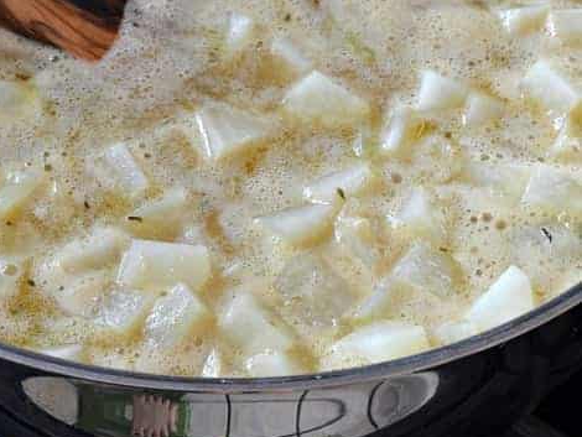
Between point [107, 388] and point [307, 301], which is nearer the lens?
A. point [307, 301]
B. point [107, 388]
B. point [107, 388]
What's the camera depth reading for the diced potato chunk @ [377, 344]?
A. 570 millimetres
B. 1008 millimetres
A. 570 millimetres
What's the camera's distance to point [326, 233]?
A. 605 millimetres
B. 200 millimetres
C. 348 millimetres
A. 605 millimetres
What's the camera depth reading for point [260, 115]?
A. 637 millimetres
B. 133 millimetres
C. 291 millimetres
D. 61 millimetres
A. 637 millimetres
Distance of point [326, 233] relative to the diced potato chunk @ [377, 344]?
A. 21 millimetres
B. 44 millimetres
B. 44 millimetres
